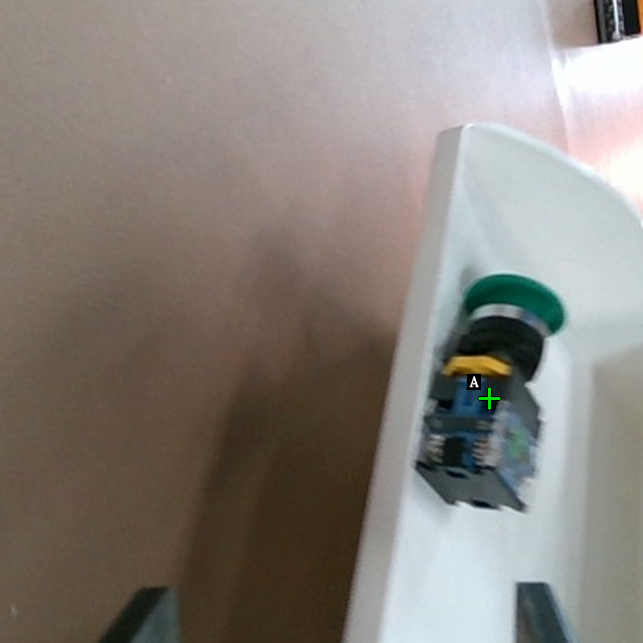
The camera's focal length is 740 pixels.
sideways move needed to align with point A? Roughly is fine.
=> right by 4 cm
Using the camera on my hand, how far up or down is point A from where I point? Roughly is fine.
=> up by 4 cm
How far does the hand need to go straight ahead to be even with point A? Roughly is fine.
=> 7 cm
